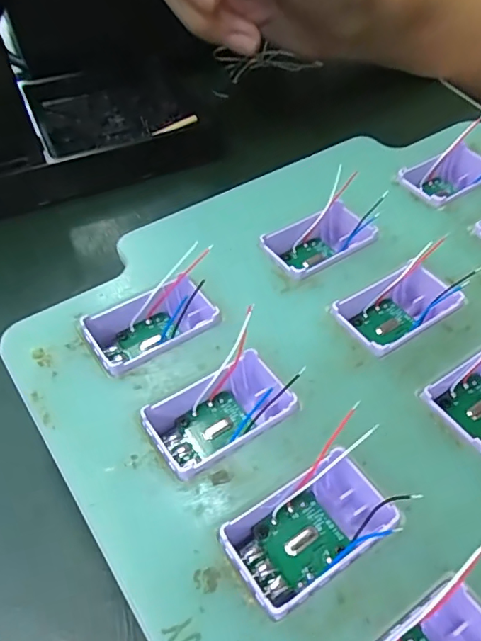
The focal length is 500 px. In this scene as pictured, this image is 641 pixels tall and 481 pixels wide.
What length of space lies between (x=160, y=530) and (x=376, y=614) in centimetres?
4.3

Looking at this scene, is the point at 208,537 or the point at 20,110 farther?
the point at 20,110

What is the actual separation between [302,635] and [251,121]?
0.224m

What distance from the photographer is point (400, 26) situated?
0.240 meters

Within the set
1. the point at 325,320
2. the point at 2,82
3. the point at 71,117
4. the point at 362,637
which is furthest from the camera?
the point at 71,117

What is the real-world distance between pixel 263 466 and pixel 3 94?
0.572 feet

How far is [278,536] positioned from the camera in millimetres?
100

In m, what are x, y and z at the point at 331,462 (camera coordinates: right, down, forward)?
(0.019, 0.030, 0.101)

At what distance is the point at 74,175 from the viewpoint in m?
0.209

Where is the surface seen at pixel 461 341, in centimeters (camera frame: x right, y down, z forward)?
(5.5, 0.5, 12.3)

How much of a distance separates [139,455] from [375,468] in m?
0.050

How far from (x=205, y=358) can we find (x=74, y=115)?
17.3cm

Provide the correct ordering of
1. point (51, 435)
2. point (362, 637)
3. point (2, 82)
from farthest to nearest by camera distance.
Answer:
point (2, 82) → point (51, 435) → point (362, 637)

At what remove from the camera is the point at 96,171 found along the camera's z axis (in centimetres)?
21.2

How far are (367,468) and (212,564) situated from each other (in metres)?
0.037

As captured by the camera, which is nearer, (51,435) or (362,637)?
(362,637)

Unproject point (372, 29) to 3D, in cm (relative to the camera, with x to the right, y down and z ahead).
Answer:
(5.9, -12.9, 23.6)

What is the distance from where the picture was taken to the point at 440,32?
25.0cm

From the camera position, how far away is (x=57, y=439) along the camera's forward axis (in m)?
0.108

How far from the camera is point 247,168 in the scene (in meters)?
0.236

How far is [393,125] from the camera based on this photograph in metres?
0.250

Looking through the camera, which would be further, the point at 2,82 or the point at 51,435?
the point at 2,82

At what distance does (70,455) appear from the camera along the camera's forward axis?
0.106 meters
